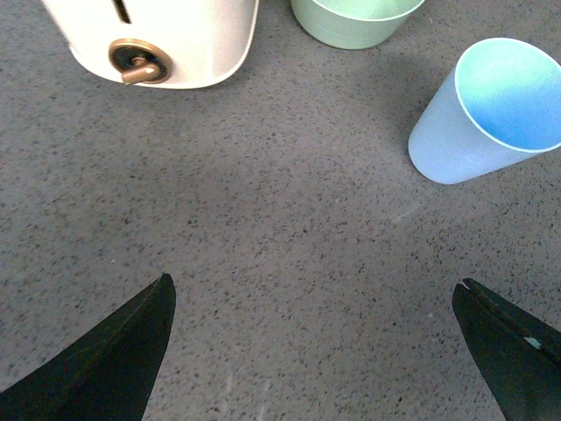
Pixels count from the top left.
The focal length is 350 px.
(1) How much further along its pointing direction must the tool tip go to reach the level of the mint-green bowl near (344, 24)?
Solution: 21.8 centimeters
(2) how much do we shift the wrist sideways to center the fingers on the mint-green bowl near (344, 24)
Solution: 3.9 centimeters to the right
(3) What's the horizontal offset of the cup near (492, 117) from the tool tip in this view?
Solution: 14.8 centimeters to the right
(4) How far should I advance the hand so its fingertips are level with the cup near (492, 117)?
Solution: 18.1 centimeters
(5) My hand camera: how far up or down to the mint-green bowl near (344, 24) from my aim?
Solution: 6.3 centimeters up
